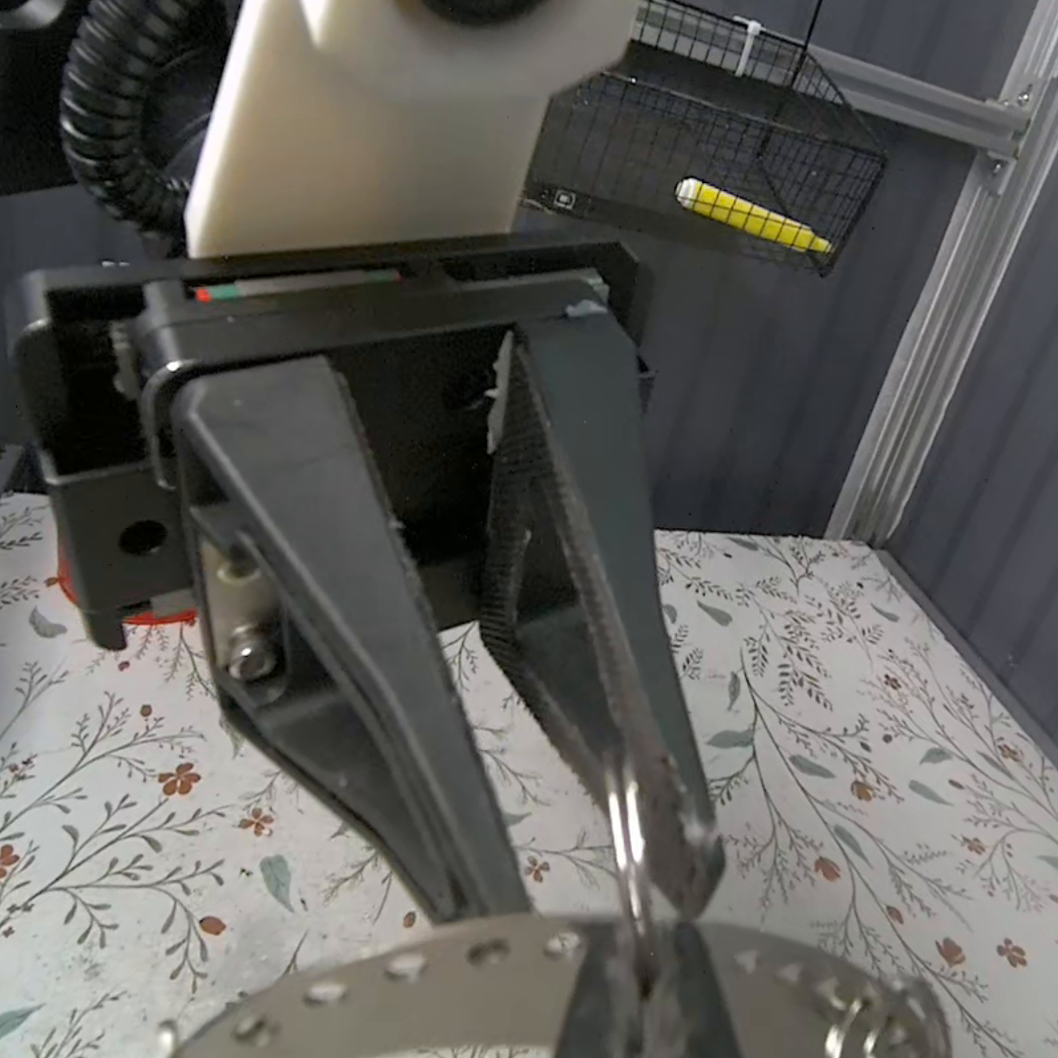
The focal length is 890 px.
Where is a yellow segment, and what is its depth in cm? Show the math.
Location: (701, 195)
Endpoints: (675, 188), (830, 252)
Span in the image = sqrt((830 - 675)^2 + (252 - 188)^2) = 168 px
Physical span ≈ 11.1 cm
Distance = focal length * physical span / span in the image = 890 * 11.1 / 168 = 58.8 cm
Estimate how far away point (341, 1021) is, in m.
0.089
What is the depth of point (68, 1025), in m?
0.346
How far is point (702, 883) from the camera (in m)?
0.112
